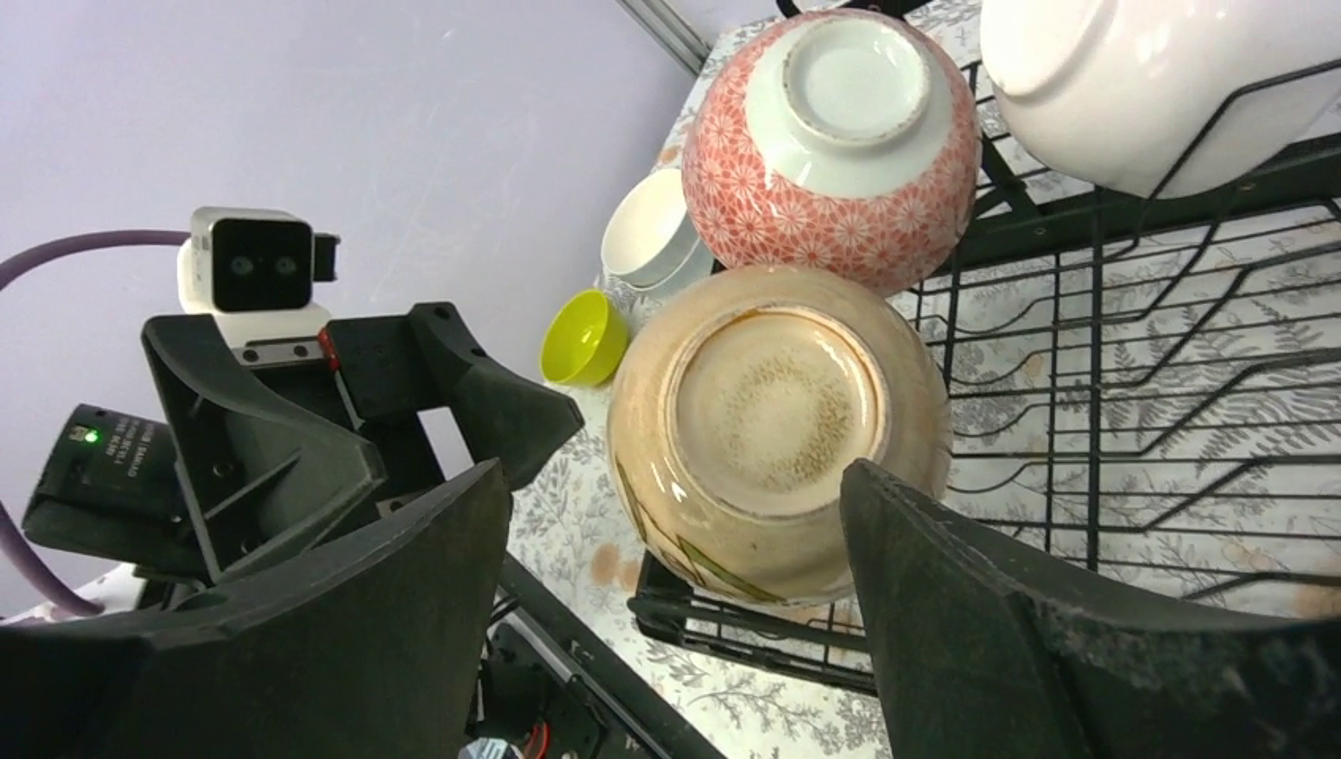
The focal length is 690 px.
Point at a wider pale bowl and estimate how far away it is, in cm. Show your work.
Pixel: (780, 386)
Edges: (656, 557), (889, 307)
Apparent size = sqrt((889 - 656)^2 + (557 - 307)^2) = 342 px
Real size ≈ 9.9 cm
Depth = focal length * real size / apparent size = 690 * 9.9 / 342 = 20.0 cm
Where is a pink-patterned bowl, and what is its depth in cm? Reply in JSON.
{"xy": [831, 149], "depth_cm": 21.7}
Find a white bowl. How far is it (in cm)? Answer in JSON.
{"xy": [1115, 71], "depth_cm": 16.9}
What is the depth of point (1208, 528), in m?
0.335
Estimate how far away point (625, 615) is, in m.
0.593
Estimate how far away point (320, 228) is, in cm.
71.7
